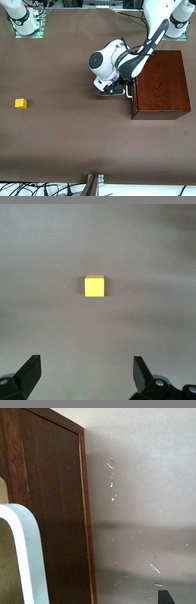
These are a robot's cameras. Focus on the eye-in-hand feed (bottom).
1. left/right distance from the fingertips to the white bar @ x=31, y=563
Estimate: 4.1 cm left.
